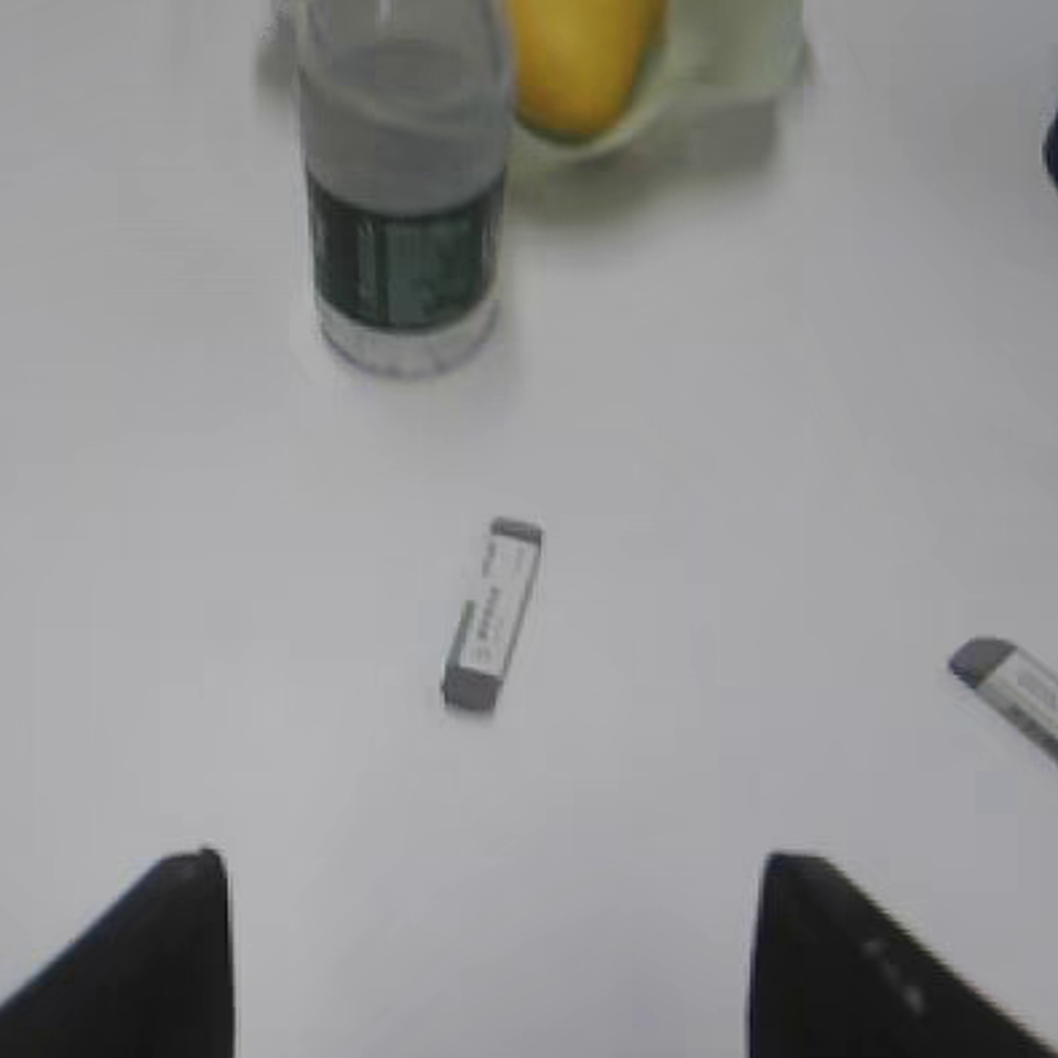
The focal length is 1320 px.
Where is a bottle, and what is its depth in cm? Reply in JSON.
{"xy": [403, 79], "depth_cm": 33.7}
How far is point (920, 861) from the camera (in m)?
0.35
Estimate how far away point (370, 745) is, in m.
0.36
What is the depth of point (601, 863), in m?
0.35
